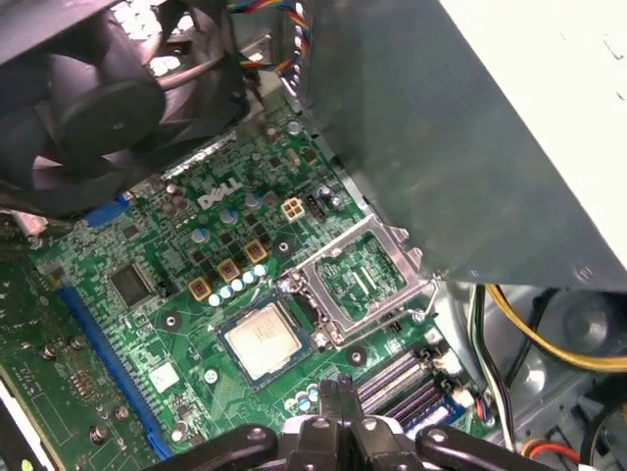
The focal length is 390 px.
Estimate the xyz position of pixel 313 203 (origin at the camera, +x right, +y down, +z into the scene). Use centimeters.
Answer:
(0.1, -2.2, 22.1)

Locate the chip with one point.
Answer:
(263,340)

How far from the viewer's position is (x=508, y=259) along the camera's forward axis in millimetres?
131

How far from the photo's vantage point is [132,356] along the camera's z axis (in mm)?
213

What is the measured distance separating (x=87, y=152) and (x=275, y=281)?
4.68 inches

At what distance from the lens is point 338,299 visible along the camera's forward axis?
224 millimetres

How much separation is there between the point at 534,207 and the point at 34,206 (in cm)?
16.7

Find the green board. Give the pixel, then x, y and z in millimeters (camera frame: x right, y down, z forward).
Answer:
[187,259], at (-70, 10, 219)

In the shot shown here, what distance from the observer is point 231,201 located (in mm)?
224

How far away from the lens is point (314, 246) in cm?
22.5

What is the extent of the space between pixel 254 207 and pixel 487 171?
13.8 cm

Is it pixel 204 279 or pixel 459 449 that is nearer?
pixel 459 449

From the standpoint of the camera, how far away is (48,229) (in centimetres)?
21.1

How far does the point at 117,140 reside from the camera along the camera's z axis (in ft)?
0.442

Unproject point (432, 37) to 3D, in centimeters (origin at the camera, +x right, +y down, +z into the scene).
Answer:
(3.1, -5.3, 10.0)

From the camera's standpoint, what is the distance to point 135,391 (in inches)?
8.14

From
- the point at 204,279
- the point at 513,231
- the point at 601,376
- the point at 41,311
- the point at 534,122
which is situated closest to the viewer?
the point at 534,122

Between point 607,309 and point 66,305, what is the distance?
0.319 meters

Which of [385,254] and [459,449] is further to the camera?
[385,254]
